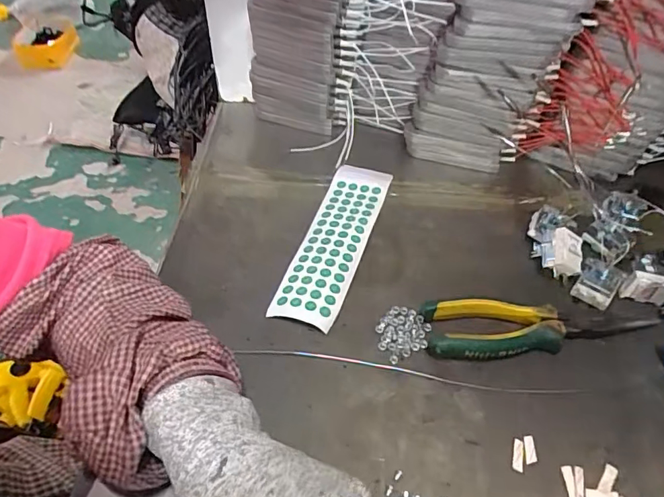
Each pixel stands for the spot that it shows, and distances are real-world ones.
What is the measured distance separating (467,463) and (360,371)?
0.10 m

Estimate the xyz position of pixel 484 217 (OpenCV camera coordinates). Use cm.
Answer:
(15.9, -3.2, 49.0)

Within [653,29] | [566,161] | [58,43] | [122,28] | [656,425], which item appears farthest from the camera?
[58,43]

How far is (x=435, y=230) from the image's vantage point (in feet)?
1.57

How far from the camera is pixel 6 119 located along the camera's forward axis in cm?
197.5

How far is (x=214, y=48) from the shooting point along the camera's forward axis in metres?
0.59

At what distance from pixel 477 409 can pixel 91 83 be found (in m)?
2.39

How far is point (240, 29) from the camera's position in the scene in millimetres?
545

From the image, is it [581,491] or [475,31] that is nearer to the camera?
[581,491]

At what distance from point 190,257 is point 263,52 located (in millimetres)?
266

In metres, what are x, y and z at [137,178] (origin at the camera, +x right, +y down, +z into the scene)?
(-0.727, -0.260, 1.763)

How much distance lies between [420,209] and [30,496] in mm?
468

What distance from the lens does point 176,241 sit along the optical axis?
0.46 metres

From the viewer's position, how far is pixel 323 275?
418mm

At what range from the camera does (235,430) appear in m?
0.24

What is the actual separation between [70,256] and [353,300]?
22.1cm

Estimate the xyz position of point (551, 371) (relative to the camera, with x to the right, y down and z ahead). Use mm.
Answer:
(172, 96, 369)

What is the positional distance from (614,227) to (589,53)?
7.09 inches

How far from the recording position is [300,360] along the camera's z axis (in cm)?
36.8

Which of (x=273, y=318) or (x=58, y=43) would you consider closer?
(x=273, y=318)

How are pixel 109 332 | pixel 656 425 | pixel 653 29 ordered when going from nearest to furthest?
1. pixel 109 332
2. pixel 656 425
3. pixel 653 29

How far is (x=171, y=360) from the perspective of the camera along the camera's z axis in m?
0.27
